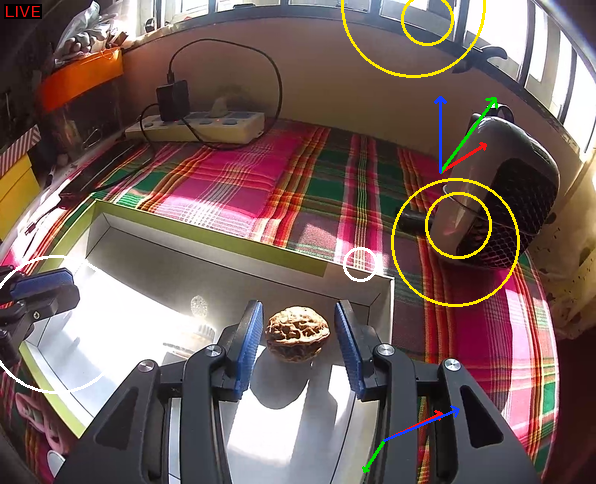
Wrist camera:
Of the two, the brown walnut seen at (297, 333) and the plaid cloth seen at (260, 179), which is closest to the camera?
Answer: the brown walnut
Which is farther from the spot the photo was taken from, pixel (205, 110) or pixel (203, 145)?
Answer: pixel (205, 110)
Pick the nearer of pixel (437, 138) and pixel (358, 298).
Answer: pixel (358, 298)
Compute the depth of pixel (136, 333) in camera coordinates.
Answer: around 0.115 m
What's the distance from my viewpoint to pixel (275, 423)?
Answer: around 0.095 m
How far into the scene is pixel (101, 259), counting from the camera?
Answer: around 0.145 m
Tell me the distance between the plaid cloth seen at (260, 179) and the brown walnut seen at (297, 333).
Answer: around 0.174 m
